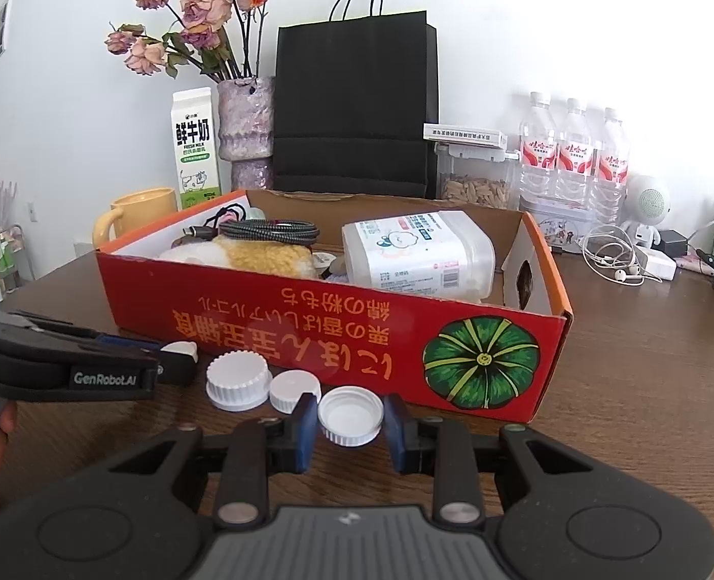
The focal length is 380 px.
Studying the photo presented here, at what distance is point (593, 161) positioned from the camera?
0.48 m

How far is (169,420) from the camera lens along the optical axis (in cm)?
18.7

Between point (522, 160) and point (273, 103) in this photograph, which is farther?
point (273, 103)

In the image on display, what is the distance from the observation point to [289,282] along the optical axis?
19.2 centimetres

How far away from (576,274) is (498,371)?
291 mm

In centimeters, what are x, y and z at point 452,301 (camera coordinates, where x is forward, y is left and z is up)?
(16.9, -4.3, -0.5)

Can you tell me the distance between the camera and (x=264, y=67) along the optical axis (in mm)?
631

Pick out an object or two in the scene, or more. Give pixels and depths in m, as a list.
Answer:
- upturned white cap (350, 417): 0.141 m
- black paper bag (355, 105): 0.510 m
- box (299, 333): 0.207 m

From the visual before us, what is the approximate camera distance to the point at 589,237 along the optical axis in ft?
1.49

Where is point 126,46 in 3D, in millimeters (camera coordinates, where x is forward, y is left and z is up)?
(520, 446, 487)

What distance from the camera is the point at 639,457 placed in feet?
0.51

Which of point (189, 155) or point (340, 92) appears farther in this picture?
point (189, 155)

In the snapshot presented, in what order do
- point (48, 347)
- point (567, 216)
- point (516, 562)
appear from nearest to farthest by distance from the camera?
point (516, 562) → point (48, 347) → point (567, 216)

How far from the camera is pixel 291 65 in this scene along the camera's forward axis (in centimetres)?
51.8

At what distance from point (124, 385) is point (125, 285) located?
5.80 inches

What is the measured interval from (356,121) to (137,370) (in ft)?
1.59

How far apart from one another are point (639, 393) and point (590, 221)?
1.046 ft

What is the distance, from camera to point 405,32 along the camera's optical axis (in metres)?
0.44
